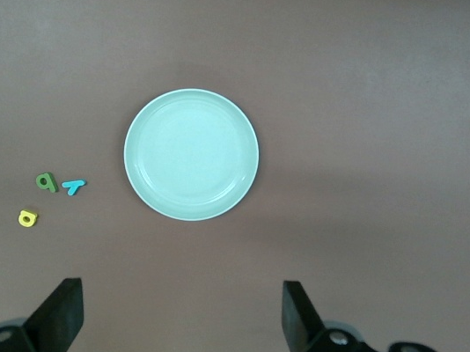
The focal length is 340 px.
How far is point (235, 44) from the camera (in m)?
0.493
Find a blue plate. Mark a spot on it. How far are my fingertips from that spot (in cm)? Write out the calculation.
Where the fingertips would meet: pixel (185, 288), depth ≈ 16.4 cm
Blue plate: pixel (191, 147), depth ≈ 51.8 cm
Forward = object depth − fingertip depth = 51.8 − 16.4 = 35.4 cm
Right of the fingertips ≈ -1.5 cm
Down from the fingertips ≈ -8.5 cm
Total distance = √(forward² + right² + down²) = √(35.4² + (-1.5)² + (-8.5)²) = 36.4 cm
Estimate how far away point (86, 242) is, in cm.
55.6
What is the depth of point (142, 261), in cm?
56.4
